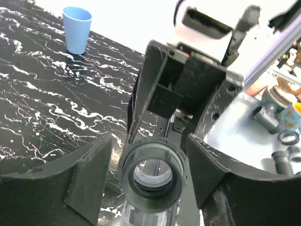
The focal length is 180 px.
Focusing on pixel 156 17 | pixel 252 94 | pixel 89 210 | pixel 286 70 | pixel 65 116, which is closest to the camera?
pixel 89 210

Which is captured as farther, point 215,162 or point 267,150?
point 267,150

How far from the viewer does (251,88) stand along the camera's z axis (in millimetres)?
850

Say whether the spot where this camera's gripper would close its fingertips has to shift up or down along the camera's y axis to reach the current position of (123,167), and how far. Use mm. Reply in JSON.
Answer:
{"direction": "down", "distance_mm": 30}

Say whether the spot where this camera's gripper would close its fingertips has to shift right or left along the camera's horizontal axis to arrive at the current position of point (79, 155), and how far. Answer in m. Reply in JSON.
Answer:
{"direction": "left", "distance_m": 0.036}

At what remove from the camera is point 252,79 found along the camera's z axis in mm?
802

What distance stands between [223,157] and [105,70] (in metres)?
0.593

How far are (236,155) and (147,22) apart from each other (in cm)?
59.7

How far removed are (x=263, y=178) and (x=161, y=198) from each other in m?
0.126

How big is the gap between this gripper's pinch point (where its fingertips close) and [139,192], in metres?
0.062

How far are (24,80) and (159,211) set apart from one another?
51.2cm

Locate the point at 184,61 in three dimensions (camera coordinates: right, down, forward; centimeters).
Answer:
(3.5, -5.6, 19.2)

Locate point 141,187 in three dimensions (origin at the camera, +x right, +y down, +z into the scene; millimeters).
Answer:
(-9, 72, 181)

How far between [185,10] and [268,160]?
2.119ft

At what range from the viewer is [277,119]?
0.715 m

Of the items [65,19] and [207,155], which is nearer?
[207,155]

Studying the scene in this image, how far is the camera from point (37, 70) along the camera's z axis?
0.527 metres

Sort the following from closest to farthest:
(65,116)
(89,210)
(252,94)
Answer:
1. (89,210)
2. (65,116)
3. (252,94)

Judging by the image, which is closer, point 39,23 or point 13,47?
point 13,47

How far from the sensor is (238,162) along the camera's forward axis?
0.296 ft

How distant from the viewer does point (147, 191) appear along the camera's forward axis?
17.9 cm

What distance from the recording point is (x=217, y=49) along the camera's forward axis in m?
0.184

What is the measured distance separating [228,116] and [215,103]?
0.561 metres

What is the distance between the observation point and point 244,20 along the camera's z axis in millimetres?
143

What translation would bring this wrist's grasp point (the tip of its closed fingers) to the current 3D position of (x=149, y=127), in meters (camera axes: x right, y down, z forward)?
(-0.003, 0.018, 0.390)

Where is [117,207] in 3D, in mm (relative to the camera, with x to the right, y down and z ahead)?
(-70, 192, 378)

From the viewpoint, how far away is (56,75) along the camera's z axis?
54.0 centimetres
